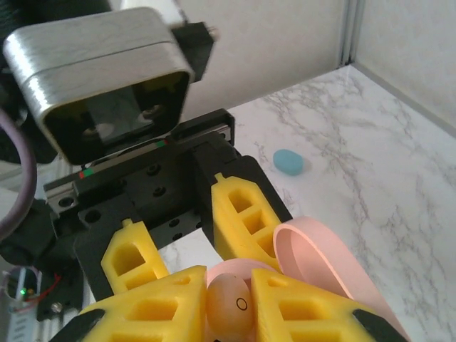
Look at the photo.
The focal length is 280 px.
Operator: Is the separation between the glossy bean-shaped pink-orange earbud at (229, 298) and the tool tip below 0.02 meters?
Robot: Yes.
